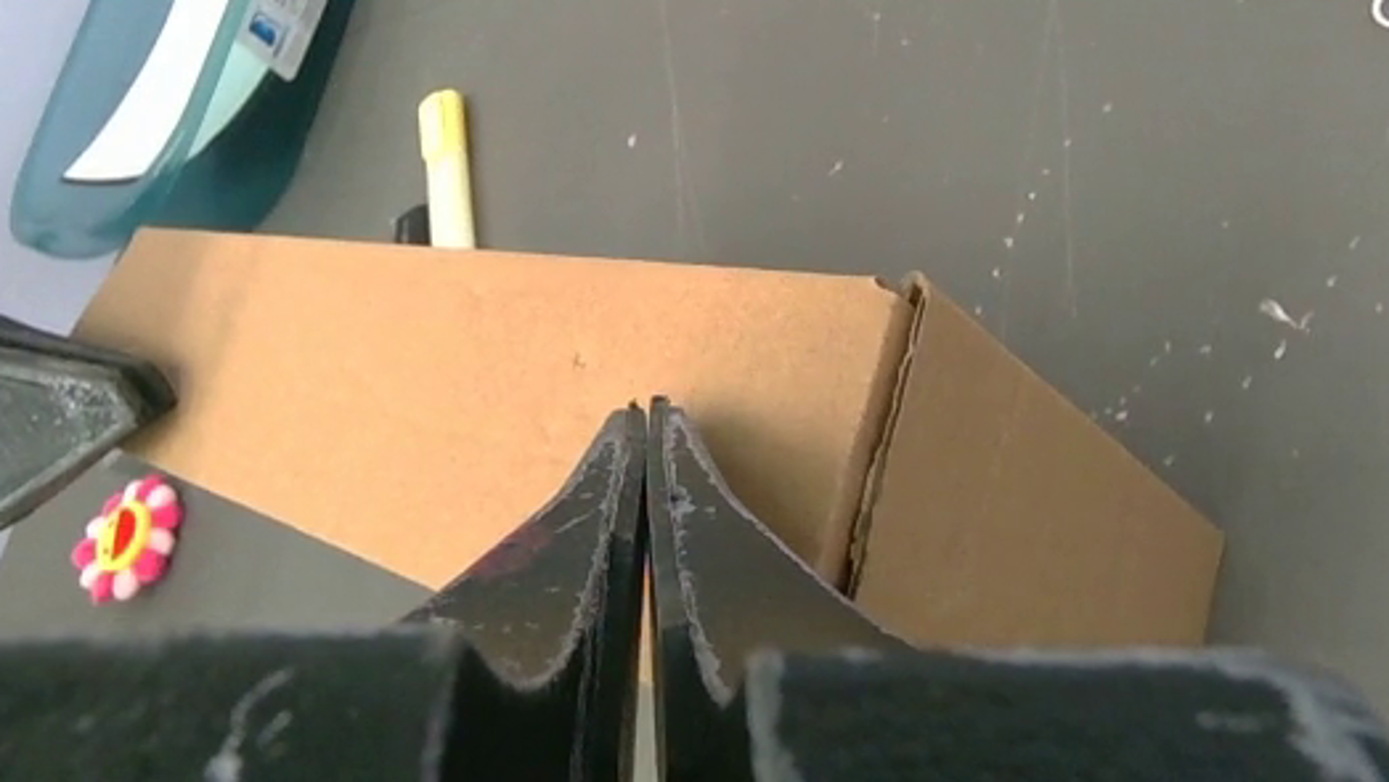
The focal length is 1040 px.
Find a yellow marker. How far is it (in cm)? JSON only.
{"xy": [444, 107], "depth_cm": 54.7}
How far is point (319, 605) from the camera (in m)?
0.482
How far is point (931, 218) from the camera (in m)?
0.357
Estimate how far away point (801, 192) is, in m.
0.396
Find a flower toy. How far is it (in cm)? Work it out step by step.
Location: (125, 550)
Endpoints: (85, 587), (177, 496)
Size in the image = √((177 − 85)² + (587 − 496)²) = 129 px
Physical size ≈ 7.1 cm
Distance = focal length × physical size ÷ size in the image = 1040 × 7.1 ÷ 129 = 57.2 cm
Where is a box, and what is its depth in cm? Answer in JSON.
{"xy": [396, 398], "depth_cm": 19.7}
